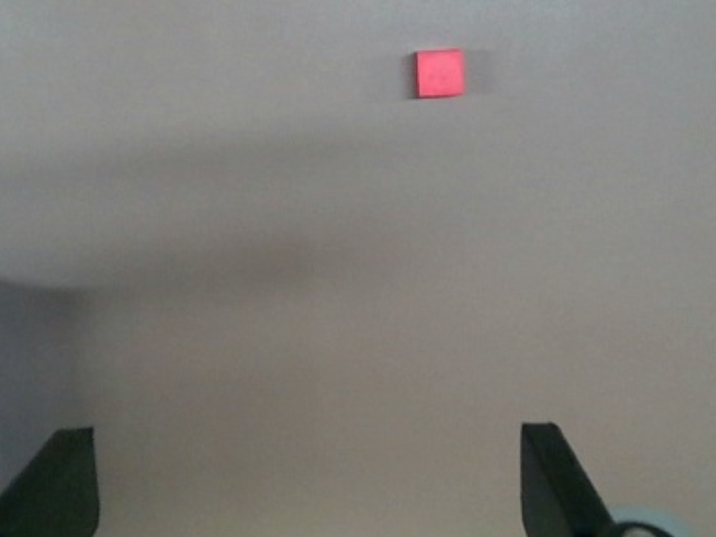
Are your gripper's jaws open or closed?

Open

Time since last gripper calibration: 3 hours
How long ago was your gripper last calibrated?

My gripper was last calibrated 3 hours ago.

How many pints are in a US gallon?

There are 8 pints in a US gallon.

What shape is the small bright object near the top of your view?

A cube

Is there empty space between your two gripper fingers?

Yes, there is nothing between the two fingers.

Looking at this frame, how far are the fingertips from the red cube at (440,73)?

43.7 centimetres.

